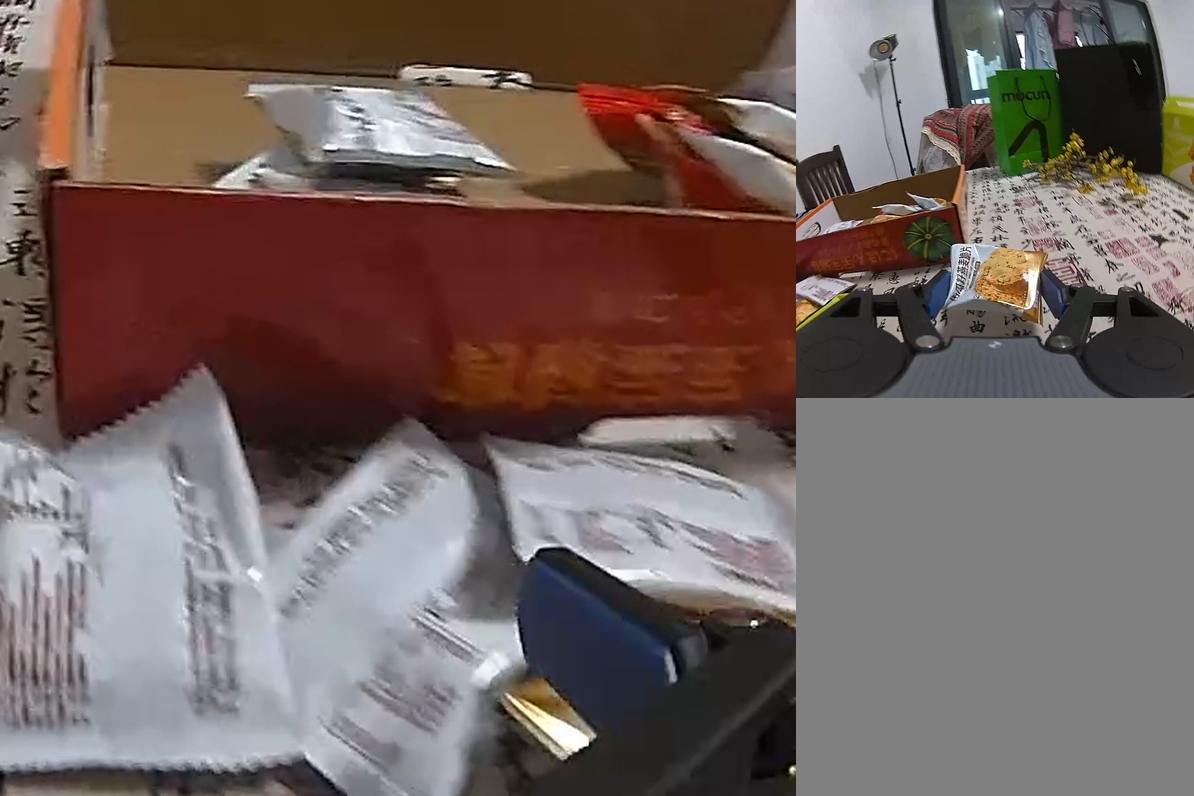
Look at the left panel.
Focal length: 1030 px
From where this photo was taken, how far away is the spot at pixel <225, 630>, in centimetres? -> Depth: 18 cm.
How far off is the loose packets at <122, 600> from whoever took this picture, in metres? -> 0.18 m or so.
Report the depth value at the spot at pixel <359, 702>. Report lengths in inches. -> 7 in from the camera.
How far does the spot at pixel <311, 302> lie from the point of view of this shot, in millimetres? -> The spot at pixel <311, 302> sits about 214 mm away.
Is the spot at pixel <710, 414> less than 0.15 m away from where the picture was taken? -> no
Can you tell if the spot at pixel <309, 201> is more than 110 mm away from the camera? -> yes
